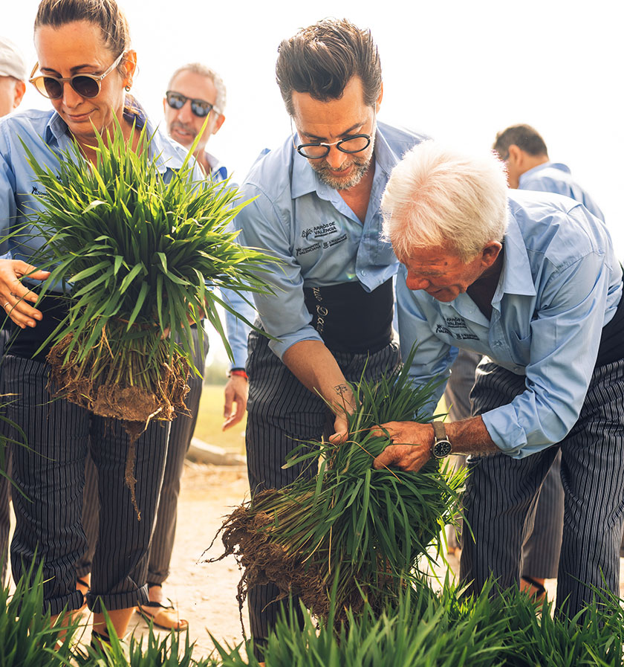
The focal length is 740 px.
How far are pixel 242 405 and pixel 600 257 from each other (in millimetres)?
1801

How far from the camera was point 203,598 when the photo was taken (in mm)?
4008

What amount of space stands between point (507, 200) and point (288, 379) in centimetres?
105

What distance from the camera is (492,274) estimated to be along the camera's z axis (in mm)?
2416

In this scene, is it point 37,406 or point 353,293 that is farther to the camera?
point 353,293

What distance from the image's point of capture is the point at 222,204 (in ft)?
7.25

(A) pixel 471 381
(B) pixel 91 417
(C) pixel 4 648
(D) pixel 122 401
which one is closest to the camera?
(C) pixel 4 648

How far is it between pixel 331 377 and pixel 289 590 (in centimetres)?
73

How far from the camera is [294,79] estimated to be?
2.35 metres

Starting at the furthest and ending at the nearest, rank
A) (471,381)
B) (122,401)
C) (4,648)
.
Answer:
(471,381), (122,401), (4,648)

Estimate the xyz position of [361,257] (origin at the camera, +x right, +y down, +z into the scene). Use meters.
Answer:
(0.18, -0.28, 2.68)

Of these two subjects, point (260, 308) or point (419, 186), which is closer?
point (419, 186)

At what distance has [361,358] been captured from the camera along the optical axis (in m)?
2.83

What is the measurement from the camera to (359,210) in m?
2.72

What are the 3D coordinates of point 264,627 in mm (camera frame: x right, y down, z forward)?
(-172, 1054, 2645)

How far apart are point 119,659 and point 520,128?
3.75 meters

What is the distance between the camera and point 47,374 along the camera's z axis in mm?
2369

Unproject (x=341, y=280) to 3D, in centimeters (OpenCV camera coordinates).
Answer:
(11, -20, 276)

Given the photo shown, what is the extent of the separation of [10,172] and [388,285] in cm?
141

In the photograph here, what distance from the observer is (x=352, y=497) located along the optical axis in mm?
2049

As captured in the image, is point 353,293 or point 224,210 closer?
point 224,210

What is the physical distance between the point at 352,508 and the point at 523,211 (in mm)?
1095

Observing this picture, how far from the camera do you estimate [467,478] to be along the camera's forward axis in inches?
104
